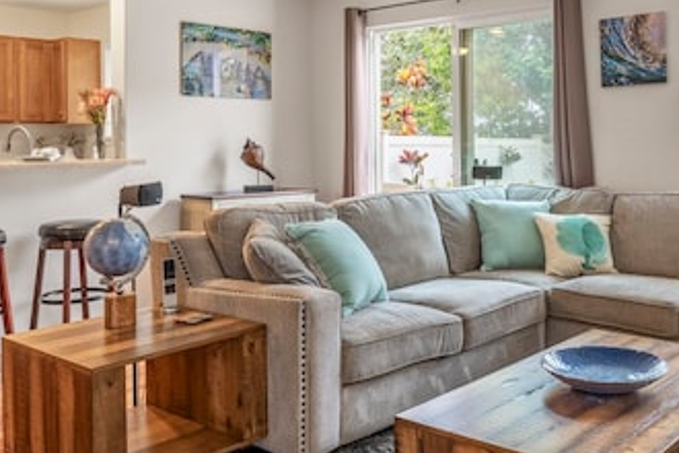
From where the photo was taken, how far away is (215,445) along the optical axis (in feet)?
8.85

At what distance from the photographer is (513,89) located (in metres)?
4.97

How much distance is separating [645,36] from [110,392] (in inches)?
135

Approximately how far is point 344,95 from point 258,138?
750 millimetres

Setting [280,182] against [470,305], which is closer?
[470,305]

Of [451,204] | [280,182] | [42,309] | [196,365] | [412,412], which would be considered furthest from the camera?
[280,182]

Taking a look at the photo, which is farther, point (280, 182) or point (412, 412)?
point (280, 182)

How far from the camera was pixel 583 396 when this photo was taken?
7.29 ft

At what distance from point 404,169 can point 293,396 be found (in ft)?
10.8

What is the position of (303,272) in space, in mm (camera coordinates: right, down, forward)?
(-129, 173, 2987)

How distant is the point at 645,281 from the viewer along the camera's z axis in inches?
141

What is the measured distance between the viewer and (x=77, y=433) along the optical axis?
2.37 m

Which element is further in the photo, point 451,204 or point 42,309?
point 42,309

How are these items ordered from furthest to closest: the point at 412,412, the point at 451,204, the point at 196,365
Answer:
the point at 451,204, the point at 196,365, the point at 412,412

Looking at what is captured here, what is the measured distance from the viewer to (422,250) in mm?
3866

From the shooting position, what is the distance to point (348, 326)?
2899 mm

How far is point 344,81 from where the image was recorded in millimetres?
5881

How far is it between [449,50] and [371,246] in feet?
7.39

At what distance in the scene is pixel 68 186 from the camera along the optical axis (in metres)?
4.93

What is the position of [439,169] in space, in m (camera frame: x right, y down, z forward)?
(0.75, -0.42, 5.49)

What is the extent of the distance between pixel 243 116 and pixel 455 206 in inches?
89.5

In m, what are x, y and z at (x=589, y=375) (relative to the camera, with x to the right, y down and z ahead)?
(0.76, 0.45, 2.24)

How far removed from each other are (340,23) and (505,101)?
167 cm
